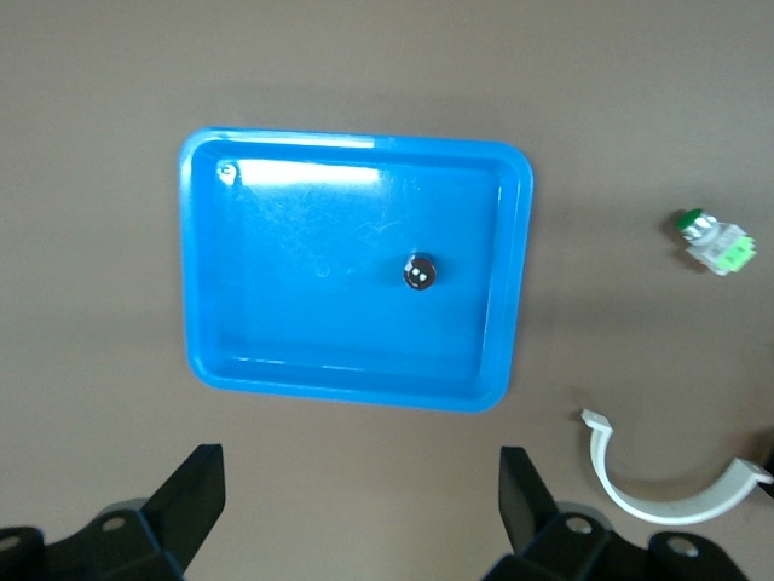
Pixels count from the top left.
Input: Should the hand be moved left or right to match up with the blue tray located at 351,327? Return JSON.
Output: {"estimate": "left"}
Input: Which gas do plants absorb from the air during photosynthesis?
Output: Carbon dioxide
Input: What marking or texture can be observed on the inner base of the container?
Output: The inner base is glossy and bears faint scratches along with bright reflections of light.
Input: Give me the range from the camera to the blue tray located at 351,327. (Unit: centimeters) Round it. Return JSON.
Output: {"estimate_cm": 50}
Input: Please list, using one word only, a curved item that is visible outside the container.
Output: Arc
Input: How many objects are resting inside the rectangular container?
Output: There is one object resting inside the container.
